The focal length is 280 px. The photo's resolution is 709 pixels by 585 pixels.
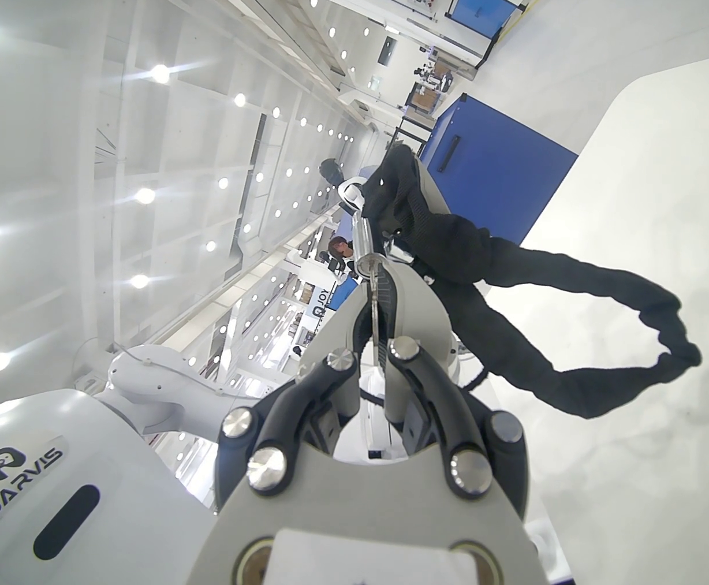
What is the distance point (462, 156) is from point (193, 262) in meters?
4.706

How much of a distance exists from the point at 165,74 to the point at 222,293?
3.604 meters

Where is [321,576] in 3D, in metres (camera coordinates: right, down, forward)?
(-0.006, 0.049, 0.046)

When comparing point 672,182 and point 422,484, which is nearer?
point 422,484

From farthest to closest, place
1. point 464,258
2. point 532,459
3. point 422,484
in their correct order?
point 532,459
point 464,258
point 422,484

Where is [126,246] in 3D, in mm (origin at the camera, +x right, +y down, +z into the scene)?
(-2800, -563, 3367)

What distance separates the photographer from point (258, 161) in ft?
16.400

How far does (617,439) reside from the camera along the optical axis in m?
0.270

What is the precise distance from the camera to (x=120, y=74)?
8.003ft

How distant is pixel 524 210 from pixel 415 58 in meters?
5.733

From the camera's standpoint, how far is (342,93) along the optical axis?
567.1 cm

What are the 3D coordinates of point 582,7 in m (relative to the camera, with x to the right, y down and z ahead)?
(1.986, -2.481, 2.011)

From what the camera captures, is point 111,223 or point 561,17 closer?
point 561,17

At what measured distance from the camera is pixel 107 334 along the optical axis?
359.5cm

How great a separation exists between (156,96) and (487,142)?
3.614 metres

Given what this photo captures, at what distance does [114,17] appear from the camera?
2.129 meters

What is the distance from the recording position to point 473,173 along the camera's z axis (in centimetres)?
104.2

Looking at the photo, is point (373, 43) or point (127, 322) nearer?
point (127, 322)

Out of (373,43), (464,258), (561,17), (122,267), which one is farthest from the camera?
(373,43)

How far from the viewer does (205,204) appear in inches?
168.80

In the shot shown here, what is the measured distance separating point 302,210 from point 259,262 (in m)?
1.546

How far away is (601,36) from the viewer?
1606mm

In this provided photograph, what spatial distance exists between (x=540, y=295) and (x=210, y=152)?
4651mm
